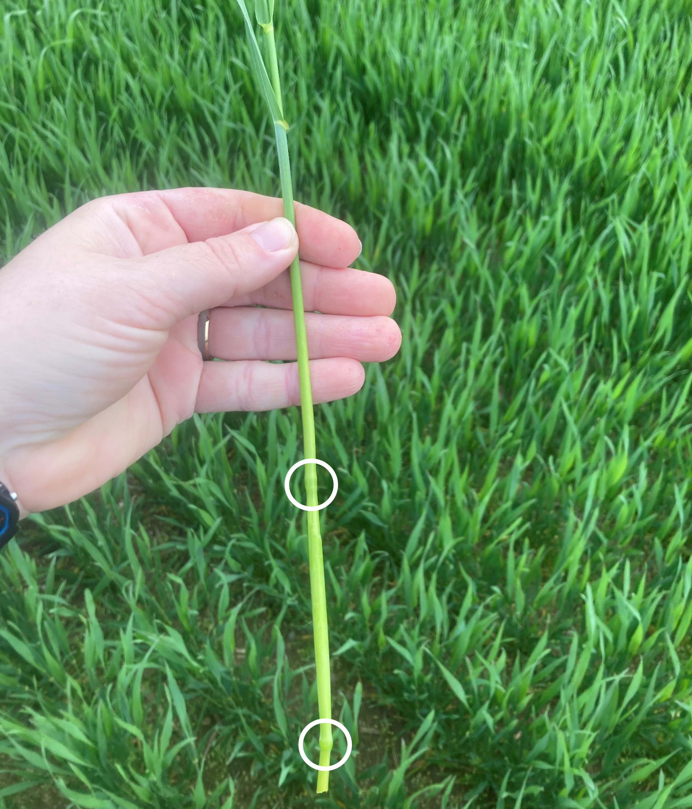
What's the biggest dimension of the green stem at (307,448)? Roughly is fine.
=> 25 centimeters
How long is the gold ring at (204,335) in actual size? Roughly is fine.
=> 2 centimeters
